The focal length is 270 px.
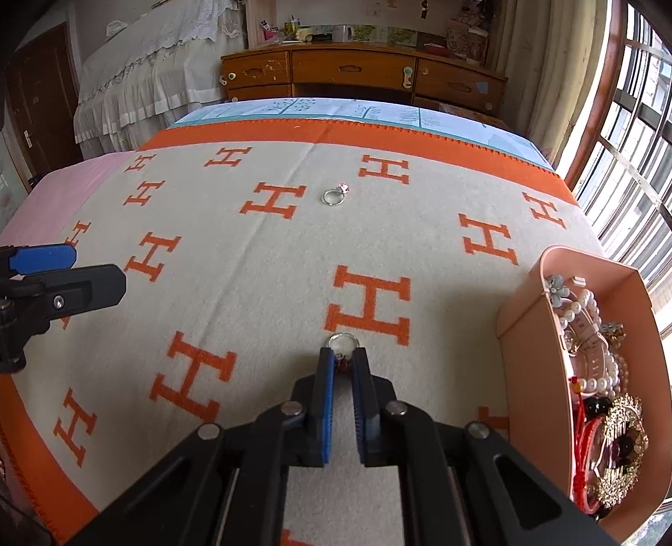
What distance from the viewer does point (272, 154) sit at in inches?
10.41

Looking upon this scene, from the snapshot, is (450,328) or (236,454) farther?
(450,328)

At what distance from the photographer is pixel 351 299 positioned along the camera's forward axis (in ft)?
0.501

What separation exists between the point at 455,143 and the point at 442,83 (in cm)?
76.0

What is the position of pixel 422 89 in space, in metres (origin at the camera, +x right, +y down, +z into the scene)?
(0.321, -0.699, 0.809)

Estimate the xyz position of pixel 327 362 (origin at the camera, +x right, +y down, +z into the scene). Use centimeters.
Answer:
(-0.3, 3.6, 10.5)

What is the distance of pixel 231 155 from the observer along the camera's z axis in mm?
269

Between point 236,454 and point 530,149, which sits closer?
point 236,454

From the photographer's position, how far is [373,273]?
0.538 feet

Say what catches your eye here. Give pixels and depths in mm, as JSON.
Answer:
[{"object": "pink stone", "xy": [335, 194], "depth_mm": 213}, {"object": "pink box", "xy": [533, 334], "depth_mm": 100}, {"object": "red stone", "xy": [343, 344], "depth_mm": 135}]

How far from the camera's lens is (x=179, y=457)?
0.157 ft

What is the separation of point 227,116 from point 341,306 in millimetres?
409

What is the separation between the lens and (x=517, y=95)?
0.637 metres

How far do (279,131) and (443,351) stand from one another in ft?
1.019

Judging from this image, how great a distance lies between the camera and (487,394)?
0.115m

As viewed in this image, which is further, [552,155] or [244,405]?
[552,155]

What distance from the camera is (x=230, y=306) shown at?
0.494ft

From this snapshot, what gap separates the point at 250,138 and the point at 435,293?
0.285 metres
